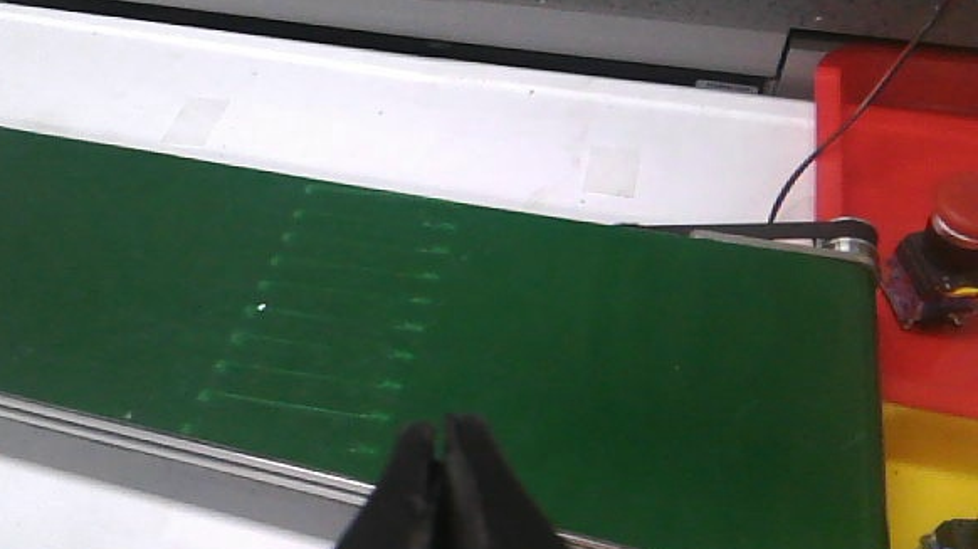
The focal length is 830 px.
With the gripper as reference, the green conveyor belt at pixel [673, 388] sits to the right.
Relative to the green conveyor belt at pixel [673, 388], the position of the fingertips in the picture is lower.
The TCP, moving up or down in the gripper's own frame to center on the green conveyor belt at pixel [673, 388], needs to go 9.1 cm down.
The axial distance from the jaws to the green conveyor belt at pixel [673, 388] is 19.0 cm.
